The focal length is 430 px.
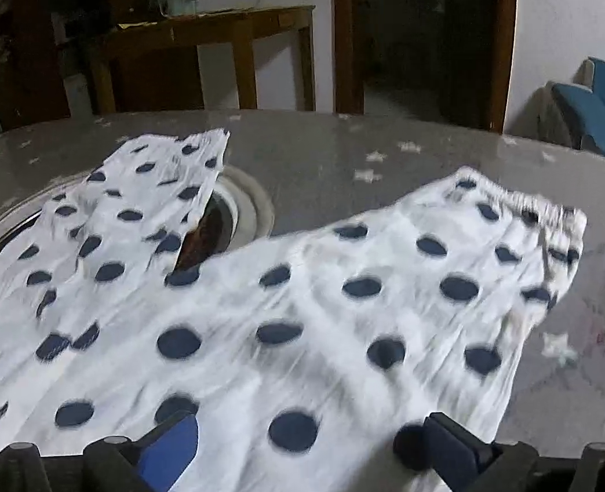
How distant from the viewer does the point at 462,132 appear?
0.485 metres

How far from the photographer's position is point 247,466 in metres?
0.145

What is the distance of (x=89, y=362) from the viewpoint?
0.189 meters

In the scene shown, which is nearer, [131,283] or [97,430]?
[97,430]

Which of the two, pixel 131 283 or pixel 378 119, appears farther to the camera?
pixel 378 119

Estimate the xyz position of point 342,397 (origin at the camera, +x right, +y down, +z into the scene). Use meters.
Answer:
(0.016, 0.061, 0.166)

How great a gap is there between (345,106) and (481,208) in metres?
2.059

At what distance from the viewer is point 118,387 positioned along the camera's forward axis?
17.8 cm

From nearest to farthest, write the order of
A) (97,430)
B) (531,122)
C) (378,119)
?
1. (97,430)
2. (378,119)
3. (531,122)

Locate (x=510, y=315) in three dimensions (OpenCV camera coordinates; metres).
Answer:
(0.110, 0.034, 0.207)

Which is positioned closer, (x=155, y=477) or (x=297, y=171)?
(x=155, y=477)

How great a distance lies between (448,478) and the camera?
0.104m

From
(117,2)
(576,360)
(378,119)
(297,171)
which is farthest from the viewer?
(117,2)

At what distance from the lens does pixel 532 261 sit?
248mm

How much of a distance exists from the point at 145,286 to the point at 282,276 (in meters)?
0.078

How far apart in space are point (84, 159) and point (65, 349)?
1.241 feet

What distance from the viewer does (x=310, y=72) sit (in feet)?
7.051

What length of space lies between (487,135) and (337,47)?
1794 millimetres

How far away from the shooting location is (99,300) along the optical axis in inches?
8.95

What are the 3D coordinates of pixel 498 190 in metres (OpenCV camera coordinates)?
(0.158, -0.049, 0.325)

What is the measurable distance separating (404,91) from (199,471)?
282.1 centimetres

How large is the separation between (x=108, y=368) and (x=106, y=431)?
0.036 meters

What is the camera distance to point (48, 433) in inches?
6.10
